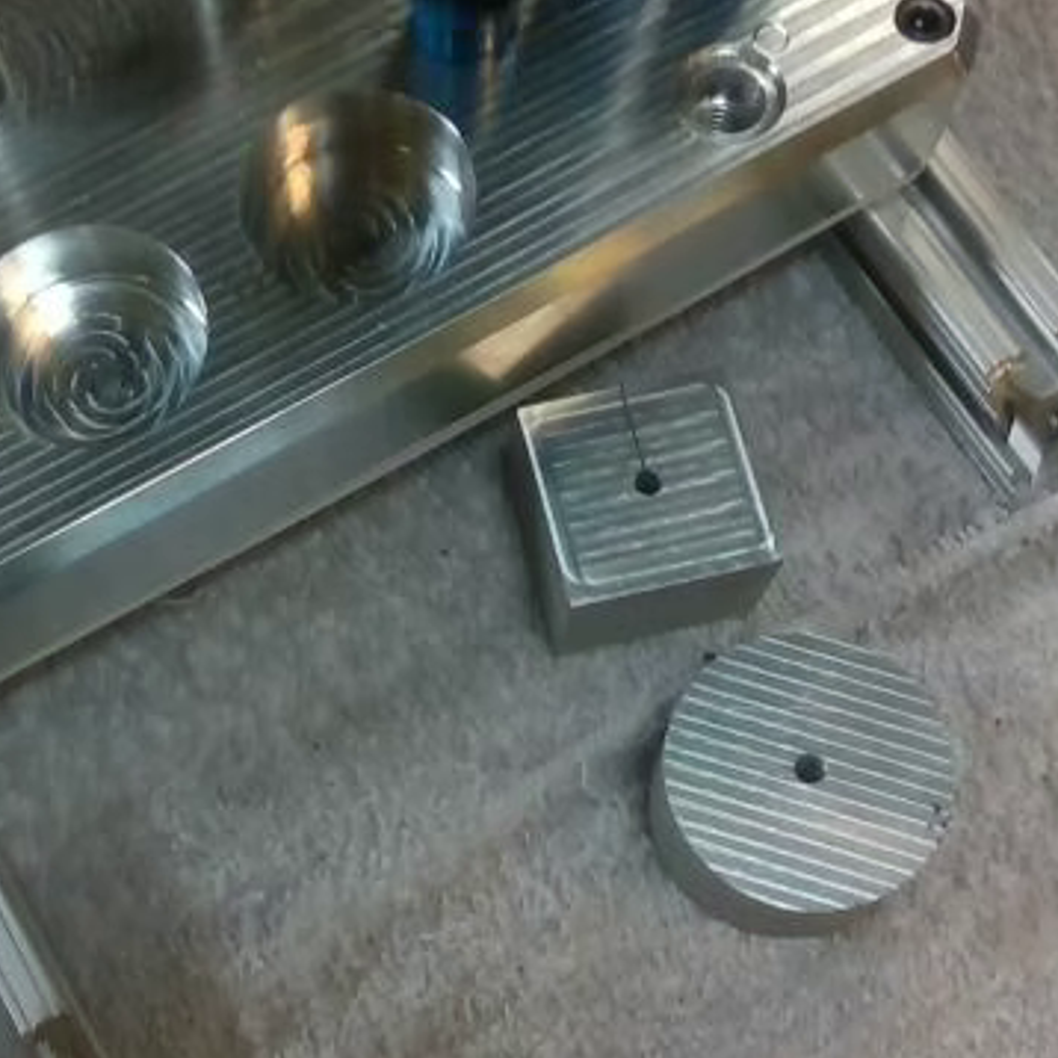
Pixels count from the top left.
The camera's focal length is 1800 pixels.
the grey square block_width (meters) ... 0.041
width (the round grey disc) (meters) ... 0.050
